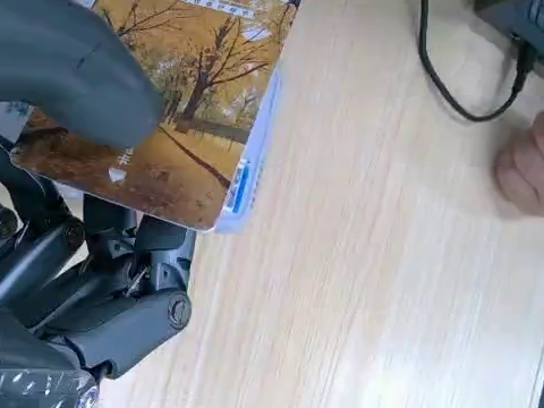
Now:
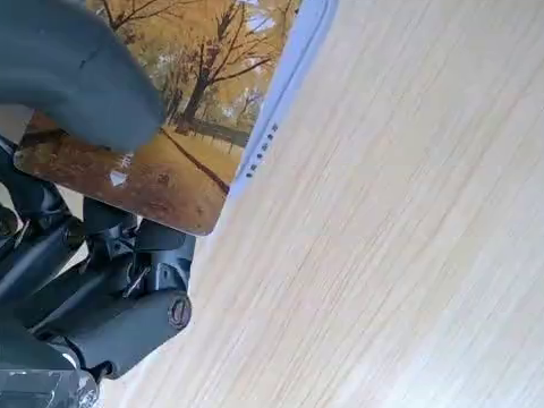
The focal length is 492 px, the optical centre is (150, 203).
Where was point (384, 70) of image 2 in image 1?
[314, 109]
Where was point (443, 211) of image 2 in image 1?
[376, 201]
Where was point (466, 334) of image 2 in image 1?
[414, 292]
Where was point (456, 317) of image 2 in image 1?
[404, 281]
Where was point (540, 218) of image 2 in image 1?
[438, 191]
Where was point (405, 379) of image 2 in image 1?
[382, 339]
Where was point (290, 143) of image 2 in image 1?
[265, 174]
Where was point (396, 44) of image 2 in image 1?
[317, 89]
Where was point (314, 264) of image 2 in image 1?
[300, 263]
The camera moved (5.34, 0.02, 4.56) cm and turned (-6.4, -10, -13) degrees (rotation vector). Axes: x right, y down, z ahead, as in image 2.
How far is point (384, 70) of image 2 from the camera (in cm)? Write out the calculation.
In image 1: (314, 109)
Lens distortion: small
Without the rotation = (314, 109) rotated by (6.4, 10, 13) degrees = (448, 95)
Parallax in x = 448 − 384 = 64 px
Pixels from centre = 448 − 150 = 298 px
Depth = (focal length × move right − pixels from centre × move ahead) / parallax = (492 × 5.34 − 298 × 4.56) / 64 = (2627.28 − 1358.88) / 64 = 1268.4 / 64 = 19.8 cm
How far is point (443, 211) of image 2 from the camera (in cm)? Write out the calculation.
In image 1: (376, 201)
Lens distortion: small
Without the rotation = (376, 201) rotated by (6.4, 10, 13) degrees = (490, 210)
Parallax in x = 490 − 443 = 47 px
Pixels from centre = 490 − 150 = 340 px
Depth = (focal length × move right − pixels from centre × move ahead) / parallax = (492 × 5.34 − 340 × 4.56) / 47 = (2627.28 − 1550.4) / 47 = 1076.88 / 47 = 22.9 cm
